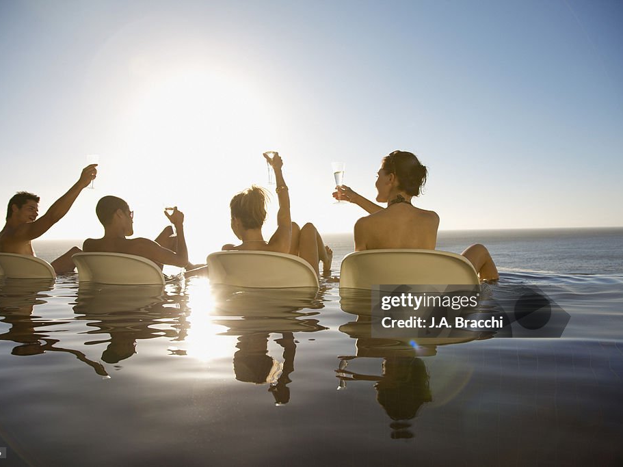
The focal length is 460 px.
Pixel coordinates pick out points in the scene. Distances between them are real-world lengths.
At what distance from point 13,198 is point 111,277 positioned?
319cm

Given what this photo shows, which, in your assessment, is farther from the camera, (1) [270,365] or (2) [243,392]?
(1) [270,365]

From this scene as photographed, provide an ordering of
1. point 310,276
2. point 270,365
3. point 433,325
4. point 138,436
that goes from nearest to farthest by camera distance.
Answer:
point 138,436
point 270,365
point 433,325
point 310,276

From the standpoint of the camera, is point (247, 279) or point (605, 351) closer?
point (605, 351)

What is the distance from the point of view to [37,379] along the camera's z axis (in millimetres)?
2250

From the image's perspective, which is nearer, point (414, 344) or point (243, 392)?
point (243, 392)

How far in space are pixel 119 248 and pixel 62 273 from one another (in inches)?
172

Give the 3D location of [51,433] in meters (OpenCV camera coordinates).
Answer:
(-0.92, 0.71, 1.60)

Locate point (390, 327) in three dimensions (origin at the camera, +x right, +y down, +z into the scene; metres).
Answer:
(0.61, 0.73, 3.55)

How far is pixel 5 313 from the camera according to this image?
454 cm

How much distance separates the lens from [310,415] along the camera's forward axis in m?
1.77

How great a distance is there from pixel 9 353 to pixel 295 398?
2.00 meters

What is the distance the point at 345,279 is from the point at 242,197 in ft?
5.95

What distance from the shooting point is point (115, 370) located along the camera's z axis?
94.4 inches

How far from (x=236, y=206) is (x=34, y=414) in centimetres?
420

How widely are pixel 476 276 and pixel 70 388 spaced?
3441 mm

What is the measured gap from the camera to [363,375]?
2255 mm

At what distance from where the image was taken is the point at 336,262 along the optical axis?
1829 centimetres

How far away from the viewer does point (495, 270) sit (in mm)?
7220

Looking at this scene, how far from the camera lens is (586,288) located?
22.3 feet

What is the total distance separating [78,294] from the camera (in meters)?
6.01

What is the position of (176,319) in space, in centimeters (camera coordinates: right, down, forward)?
(-120, 77, 404)

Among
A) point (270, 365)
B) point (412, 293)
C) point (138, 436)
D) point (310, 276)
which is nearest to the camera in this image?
point (138, 436)
